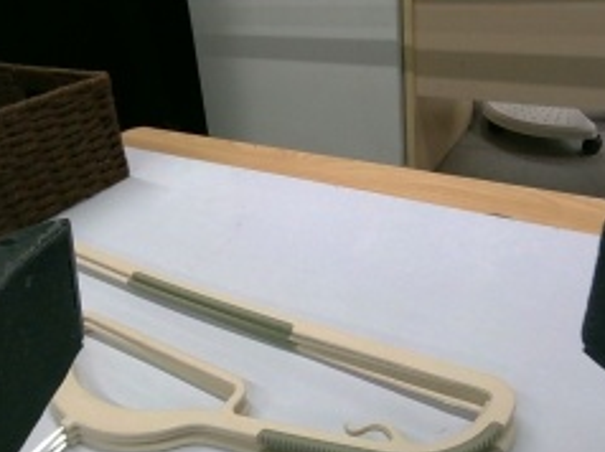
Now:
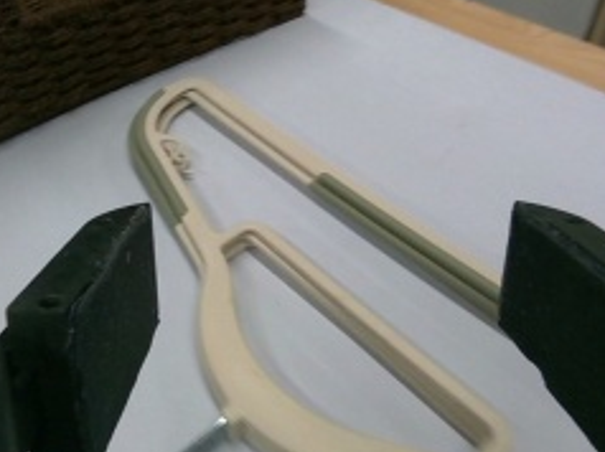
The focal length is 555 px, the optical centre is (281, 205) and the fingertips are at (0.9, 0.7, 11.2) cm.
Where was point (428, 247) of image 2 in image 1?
[206, 300]
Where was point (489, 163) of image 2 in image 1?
[254, 244]
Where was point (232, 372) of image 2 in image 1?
[68, 399]
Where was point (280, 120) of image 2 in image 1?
[109, 247]
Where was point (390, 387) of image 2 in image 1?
[176, 384]
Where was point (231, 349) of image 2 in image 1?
[69, 389]
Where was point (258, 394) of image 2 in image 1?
[85, 407]
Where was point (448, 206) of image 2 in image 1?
[225, 275]
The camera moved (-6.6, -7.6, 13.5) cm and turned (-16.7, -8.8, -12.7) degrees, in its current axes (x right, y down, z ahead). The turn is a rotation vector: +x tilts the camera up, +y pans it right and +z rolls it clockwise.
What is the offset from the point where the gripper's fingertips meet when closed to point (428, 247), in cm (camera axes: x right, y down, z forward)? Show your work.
In image 1: (206, 300)
Lens distortion: small
Without the rotation = (206, 300) rotated by (16.7, 8.8, 12.7) degrees = (291, 129)
Shift in x = 291 - 428 = -137 px
Pixels from centre = 291 - 281 = 10 px
Depth = (focal length * move right - pixels from centre * move ahead) / shift = (555 * (-6.6) - 10 * 13.5) / (-137) = (-3663 - 135) / (-137) = -3798 / (-137) = 27.7 cm
Right of the camera = (x - centre x) * depth / focal length = (428 - 281) * 27.7 / 555 = 7.3 cm
Down from the camera = (y - centre y) * depth / focal length = (247 - 205) * 27.7 / 555 = 2.1 cm
From the fingertips = (right, down, depth) - fingertips = (7.3, 2.1, 27.7) - (0.9, 0.7, 11.2) = (6.4, 1.4, 16.5) cm
Would the fingertips close on that exact spot? no
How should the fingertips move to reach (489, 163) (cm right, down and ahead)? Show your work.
In image 1: (254, 244)
Lens distortion: small
Without the rotation = (254, 244) rotated by (16.7, 8.8, 12.7) degrees = (350, 84)
Shift in x = 350 - 489 = -139 px
Pixels from centre = 350 - 281 = 69 px
Depth = (focal length * move right - pixels from centre * move ahead) / shift = (555 * (-6.6) - 69 * 13.5) / (-139) = (-3663 - 931.5) / (-139) = -4594.5 / (-139) = 33.1 cm
Right of the camera = (x - centre x) * depth / focal length = (489 - 281) * 33.1 / 555 = 12.4 cm
Down from the camera = (y - centre y) * depth / focal length = (163 - 205) * 33.1 / 555 = -2.5 cm
From the fingertips = (right, down, depth) - fingertips = (12.4, -2.5, 33.1) - (0.9, 0.7, 11.2) = (11.5, -3.2, 21.9) cm
Would the fingertips close on that exact spot? no
